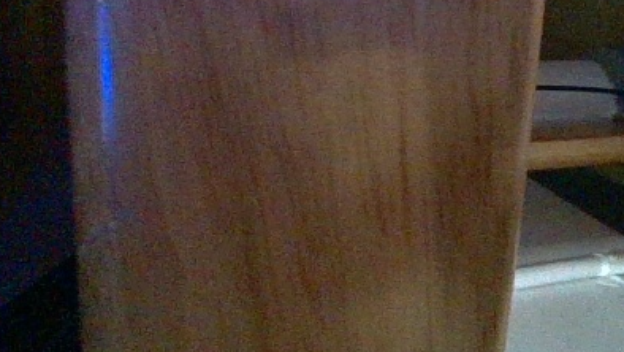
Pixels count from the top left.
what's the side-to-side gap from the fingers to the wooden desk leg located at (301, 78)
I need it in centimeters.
Left 1.7 centimetres.
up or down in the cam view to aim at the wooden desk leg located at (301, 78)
Up.
